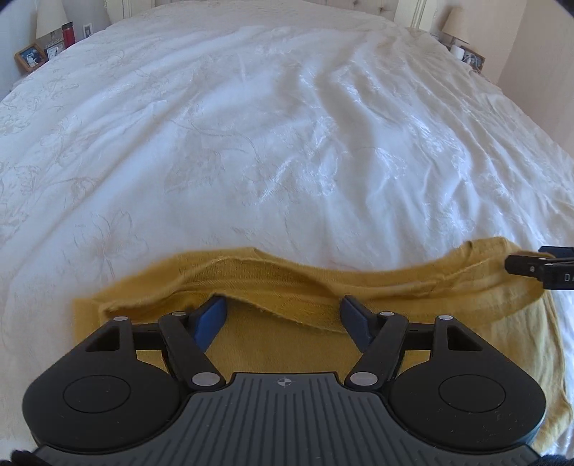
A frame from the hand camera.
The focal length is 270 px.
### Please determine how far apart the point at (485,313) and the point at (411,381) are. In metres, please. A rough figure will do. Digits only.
0.19

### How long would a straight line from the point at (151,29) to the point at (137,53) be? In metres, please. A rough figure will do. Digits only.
0.28

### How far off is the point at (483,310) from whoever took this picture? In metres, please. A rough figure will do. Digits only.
0.18

